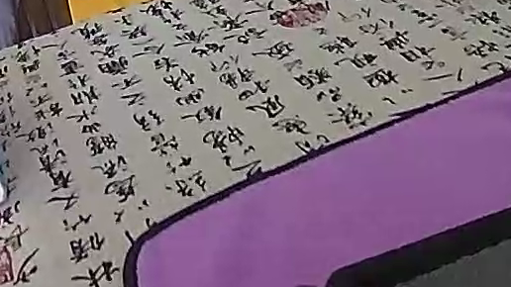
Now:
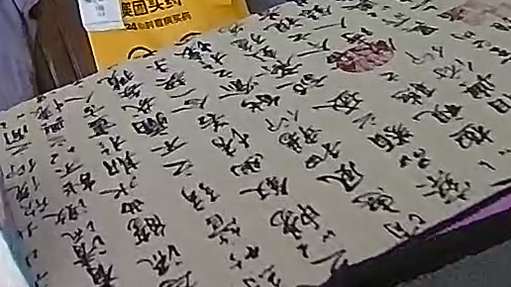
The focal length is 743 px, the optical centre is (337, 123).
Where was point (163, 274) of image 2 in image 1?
[112, 177]
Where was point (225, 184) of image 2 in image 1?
[170, 111]
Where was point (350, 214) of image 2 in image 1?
[269, 134]
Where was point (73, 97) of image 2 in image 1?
[49, 44]
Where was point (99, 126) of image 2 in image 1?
[69, 67]
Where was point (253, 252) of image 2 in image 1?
[185, 161]
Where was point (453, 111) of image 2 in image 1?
[369, 59]
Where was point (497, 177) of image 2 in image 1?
[396, 110]
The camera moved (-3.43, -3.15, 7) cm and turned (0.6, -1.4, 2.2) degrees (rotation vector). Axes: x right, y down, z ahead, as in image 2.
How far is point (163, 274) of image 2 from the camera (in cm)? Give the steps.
In image 1: (112, 177)
Lens distortion: too large to triangulate
Depth by eye ≈ 33.7 cm
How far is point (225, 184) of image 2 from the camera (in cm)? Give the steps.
In image 1: (170, 111)
Lens distortion: small
Without the rotation = (170, 111) rotated by (-0.6, 1.4, -2.2) degrees = (189, 125)
Shift in y = 125 − 184 = -59 px
Pixels from centre = 125 − 123 = 2 px
Depth = (focal length × move down − pixels from centre × move ahead) ÷ shift = (743 × (-3.15) − 2 × 7) ÷ (-59) = (-2340.45 − 14) ÷ (-59) = -2354.45 ÷ (-59) = 39.9 cm
